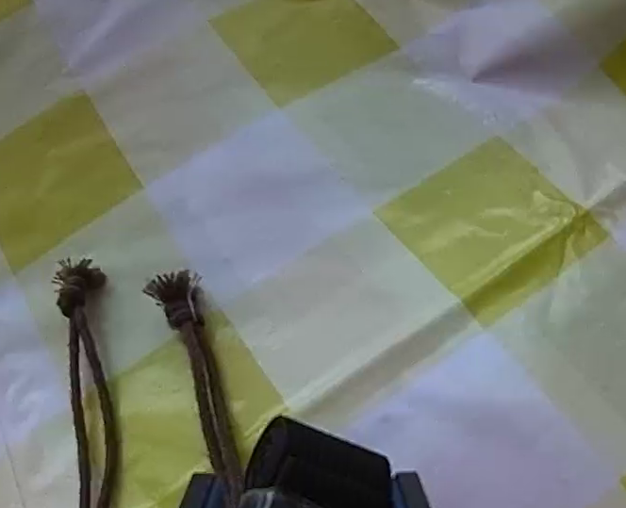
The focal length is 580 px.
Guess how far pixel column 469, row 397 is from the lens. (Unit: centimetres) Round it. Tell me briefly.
Looking through the camera, pixel column 469, row 397 is about 14 centimetres away.
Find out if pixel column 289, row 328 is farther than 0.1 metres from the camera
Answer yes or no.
yes
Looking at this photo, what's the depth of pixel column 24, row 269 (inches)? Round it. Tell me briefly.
From the lens, pixel column 24, row 269 is about 7 inches away.
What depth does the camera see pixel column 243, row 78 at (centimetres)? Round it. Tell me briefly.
In camera coordinates, pixel column 243, row 78 has a depth of 21 centimetres.
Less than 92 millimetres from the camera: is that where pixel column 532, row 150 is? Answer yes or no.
no
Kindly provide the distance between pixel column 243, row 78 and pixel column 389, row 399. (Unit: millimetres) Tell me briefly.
Pixel column 243, row 78 and pixel column 389, row 399 sit about 133 millimetres from each other.
